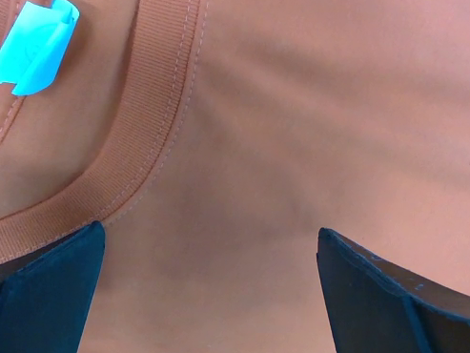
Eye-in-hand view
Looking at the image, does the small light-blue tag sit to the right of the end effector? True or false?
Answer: false
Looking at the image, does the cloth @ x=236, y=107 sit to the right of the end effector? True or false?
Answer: true
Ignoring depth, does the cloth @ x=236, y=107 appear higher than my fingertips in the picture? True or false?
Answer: true
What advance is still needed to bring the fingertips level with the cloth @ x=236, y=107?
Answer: around 41mm
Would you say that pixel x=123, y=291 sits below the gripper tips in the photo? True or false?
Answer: true
